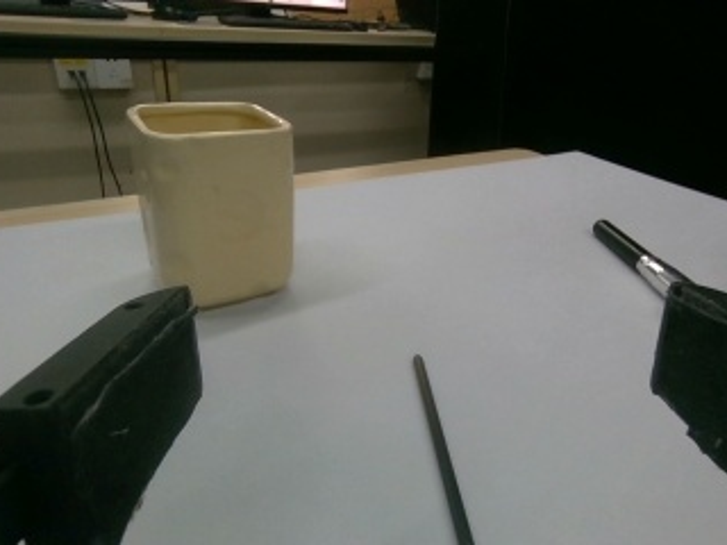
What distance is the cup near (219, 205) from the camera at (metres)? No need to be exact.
About 0.27 metres.
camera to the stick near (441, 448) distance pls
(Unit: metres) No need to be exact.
Depth: 0.22 metres.
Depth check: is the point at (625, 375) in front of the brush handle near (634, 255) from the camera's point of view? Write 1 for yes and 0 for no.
1
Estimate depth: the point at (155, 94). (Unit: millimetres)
Roughly 1370 millimetres from the viewpoint.
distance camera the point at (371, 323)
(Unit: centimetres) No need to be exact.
30 centimetres from the camera.
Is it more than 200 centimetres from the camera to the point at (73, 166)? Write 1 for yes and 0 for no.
0
